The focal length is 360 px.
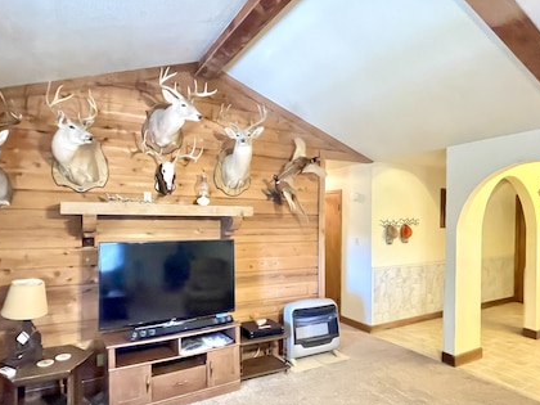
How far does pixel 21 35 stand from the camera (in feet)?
6.61

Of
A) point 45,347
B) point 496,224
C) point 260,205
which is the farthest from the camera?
point 496,224

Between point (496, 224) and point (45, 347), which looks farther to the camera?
point (496, 224)

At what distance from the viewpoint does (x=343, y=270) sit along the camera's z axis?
17.4ft

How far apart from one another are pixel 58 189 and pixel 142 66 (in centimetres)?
129

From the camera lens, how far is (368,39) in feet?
8.93

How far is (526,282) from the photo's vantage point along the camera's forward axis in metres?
4.79

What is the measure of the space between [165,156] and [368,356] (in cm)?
297

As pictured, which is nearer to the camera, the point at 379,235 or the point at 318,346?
the point at 318,346

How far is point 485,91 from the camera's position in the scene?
291cm

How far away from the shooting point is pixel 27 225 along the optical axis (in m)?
2.71

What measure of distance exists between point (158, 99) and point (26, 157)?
3.99ft

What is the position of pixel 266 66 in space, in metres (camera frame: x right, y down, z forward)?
(-0.04, -1.24, 3.38)

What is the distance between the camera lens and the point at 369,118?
381cm

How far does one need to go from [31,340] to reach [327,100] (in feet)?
10.8

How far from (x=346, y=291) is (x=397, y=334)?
89cm

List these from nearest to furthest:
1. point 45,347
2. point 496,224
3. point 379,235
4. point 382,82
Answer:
point 45,347 < point 382,82 < point 379,235 < point 496,224

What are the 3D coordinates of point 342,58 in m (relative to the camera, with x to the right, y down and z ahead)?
(0.57, -1.15, 3.00)

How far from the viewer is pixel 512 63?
8.43 feet

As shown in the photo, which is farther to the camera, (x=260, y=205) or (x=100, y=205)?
(x=260, y=205)

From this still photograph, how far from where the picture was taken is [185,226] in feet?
11.0

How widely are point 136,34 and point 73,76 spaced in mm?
817

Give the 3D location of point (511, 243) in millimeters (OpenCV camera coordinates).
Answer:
(4388, 779, 6805)
